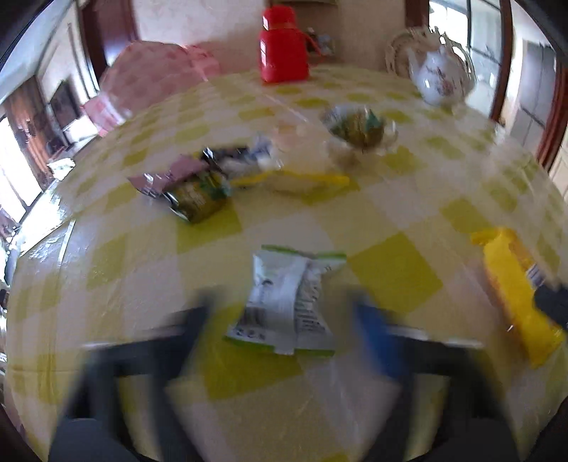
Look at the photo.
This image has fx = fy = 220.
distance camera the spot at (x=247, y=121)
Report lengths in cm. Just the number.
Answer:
31.7
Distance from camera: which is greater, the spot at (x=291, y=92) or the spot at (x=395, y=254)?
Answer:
spot at (x=291, y=92)
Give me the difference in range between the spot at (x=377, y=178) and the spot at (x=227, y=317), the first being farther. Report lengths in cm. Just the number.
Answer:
7.3
